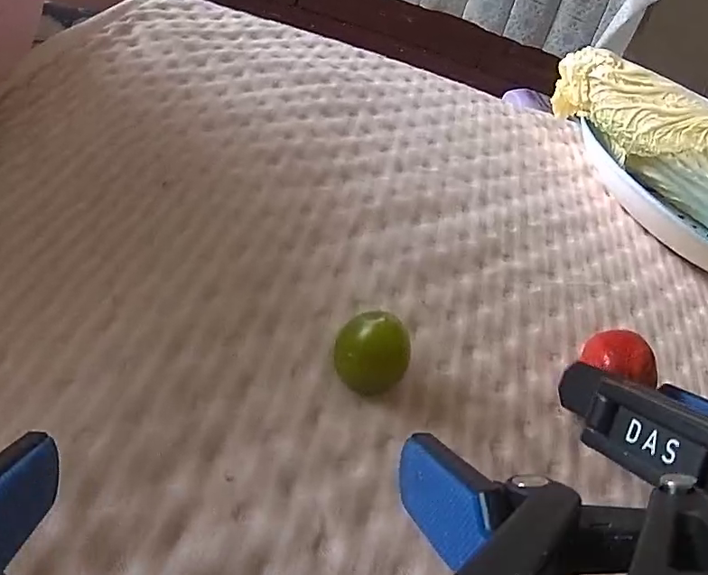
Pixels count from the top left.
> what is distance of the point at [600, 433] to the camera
197 mm
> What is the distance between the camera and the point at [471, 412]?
242 mm
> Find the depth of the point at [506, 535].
88 mm
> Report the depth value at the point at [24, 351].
197 mm
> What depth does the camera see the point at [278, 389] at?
223 mm
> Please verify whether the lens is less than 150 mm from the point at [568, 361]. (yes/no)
no
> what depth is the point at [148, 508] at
174 mm
